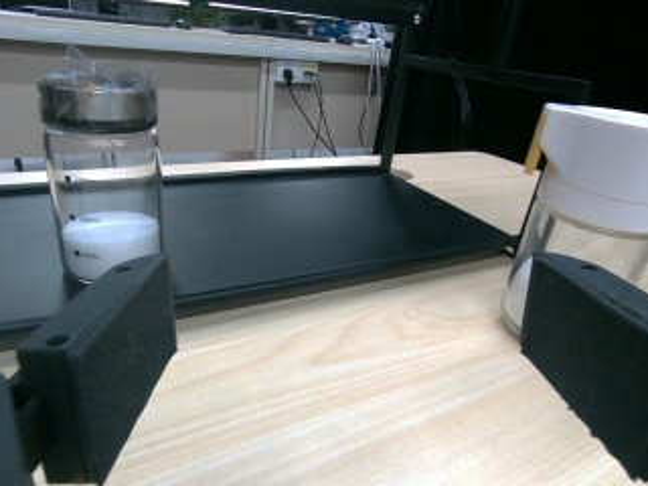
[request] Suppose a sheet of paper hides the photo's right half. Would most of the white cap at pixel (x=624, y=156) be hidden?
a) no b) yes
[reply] b
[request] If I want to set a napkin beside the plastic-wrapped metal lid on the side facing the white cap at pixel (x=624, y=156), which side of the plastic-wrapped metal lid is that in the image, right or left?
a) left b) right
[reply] b
